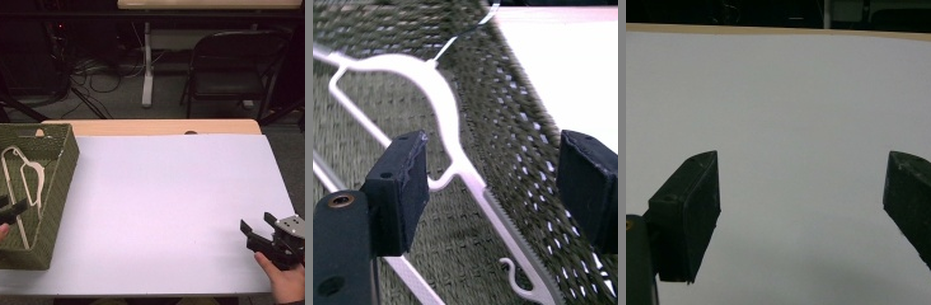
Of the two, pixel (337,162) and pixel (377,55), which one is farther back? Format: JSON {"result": "pixel (377,55)"}
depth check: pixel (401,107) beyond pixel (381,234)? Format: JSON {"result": true}
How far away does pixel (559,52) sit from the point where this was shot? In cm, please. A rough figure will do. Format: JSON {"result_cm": 40}
